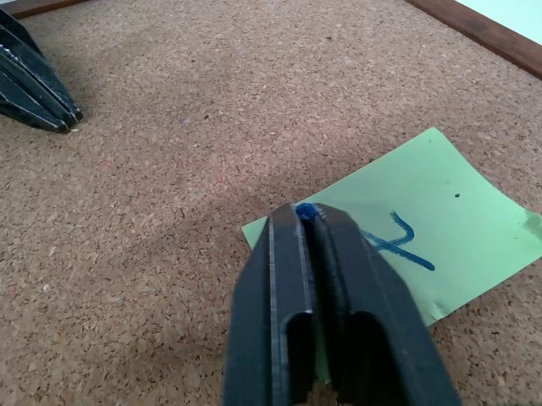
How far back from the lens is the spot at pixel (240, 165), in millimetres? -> The spot at pixel (240, 165) sits 123 mm from the camera.
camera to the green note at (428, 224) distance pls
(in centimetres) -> The camera is separated from the green note at (428, 224) by 10.4 cm.
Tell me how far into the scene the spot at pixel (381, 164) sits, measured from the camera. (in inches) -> The spot at pixel (381, 164) has a depth from the camera of 4.7 in.
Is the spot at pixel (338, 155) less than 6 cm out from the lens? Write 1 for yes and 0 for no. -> 0
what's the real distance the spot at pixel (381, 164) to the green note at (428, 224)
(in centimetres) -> The actual distance between the spot at pixel (381, 164) and the green note at (428, 224) is close to 2.8 cm.
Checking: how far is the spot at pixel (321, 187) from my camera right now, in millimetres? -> The spot at pixel (321, 187) appears at a camera distance of 115 mm.
